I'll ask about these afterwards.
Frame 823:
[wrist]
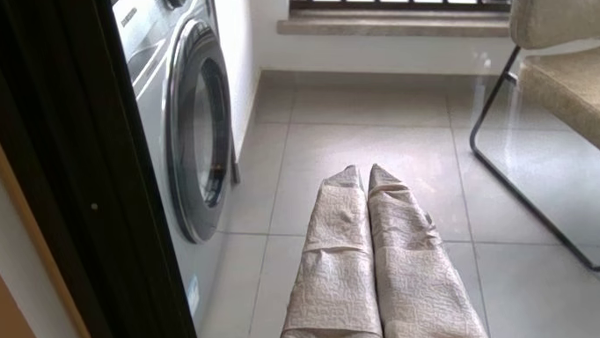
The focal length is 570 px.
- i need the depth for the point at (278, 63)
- 7.1 feet
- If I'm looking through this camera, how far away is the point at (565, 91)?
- 4.7 feet
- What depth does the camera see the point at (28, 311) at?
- 2.1 feet
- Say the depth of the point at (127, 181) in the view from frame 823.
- 2.2 feet
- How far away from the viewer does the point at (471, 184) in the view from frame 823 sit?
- 5.7 feet
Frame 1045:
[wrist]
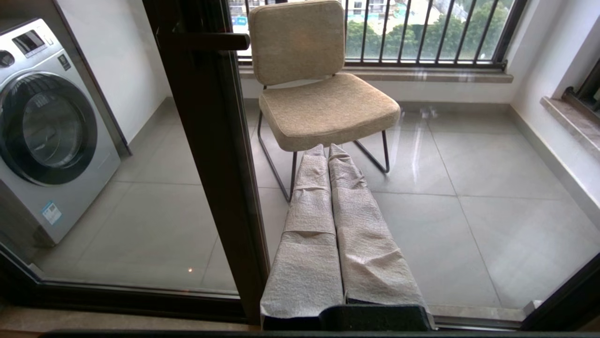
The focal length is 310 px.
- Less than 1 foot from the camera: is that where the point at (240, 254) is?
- No
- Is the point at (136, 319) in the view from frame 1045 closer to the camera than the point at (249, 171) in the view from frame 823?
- Yes
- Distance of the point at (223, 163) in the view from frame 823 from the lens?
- 4.6 feet
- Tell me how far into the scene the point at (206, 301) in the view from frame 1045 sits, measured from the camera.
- 3.5 feet
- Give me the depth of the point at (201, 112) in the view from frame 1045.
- 1.6 feet
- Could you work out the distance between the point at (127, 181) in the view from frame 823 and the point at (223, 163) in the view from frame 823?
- 2.4 feet
